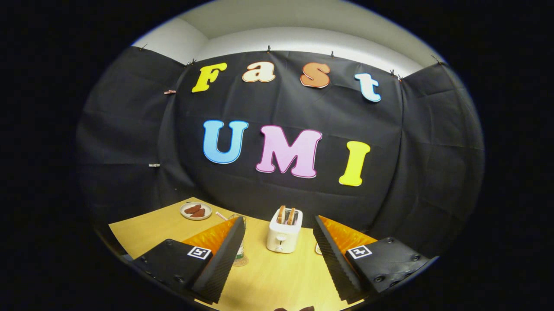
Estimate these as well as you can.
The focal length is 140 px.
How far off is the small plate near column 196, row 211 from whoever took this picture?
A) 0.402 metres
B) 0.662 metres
B)
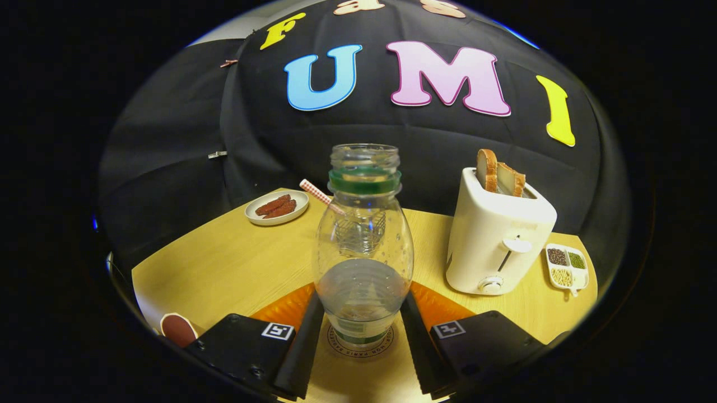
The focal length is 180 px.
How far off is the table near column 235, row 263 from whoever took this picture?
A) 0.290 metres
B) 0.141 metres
A)
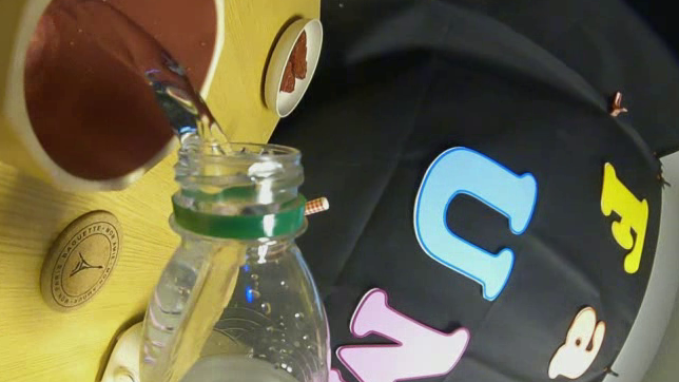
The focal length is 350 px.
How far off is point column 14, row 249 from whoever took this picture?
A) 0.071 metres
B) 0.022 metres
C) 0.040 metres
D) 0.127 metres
D)
